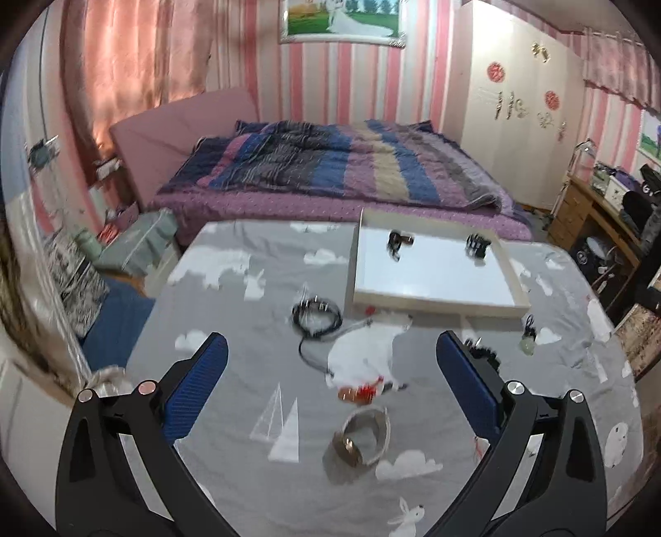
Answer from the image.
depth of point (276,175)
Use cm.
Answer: 125.8 centimeters
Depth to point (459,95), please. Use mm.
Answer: 1880 millimeters
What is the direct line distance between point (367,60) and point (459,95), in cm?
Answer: 103.5 centimeters
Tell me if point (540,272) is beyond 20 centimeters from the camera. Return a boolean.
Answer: true
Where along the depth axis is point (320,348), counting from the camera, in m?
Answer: 0.335 meters
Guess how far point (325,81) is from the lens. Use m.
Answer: 2.272 meters
